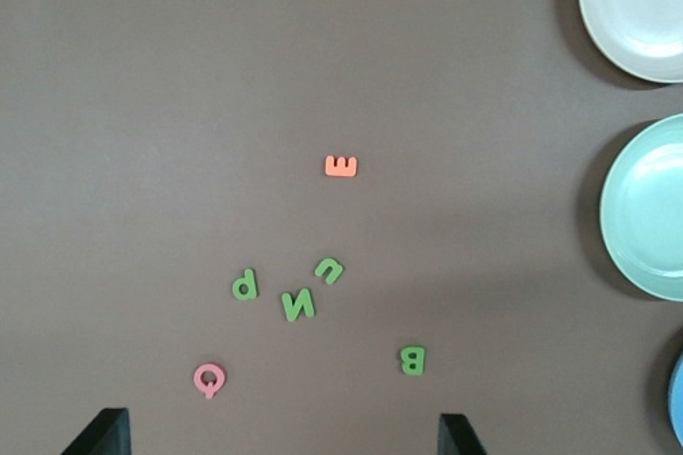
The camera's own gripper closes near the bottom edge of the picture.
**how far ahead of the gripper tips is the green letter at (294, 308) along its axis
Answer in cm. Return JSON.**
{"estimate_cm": 39.7}

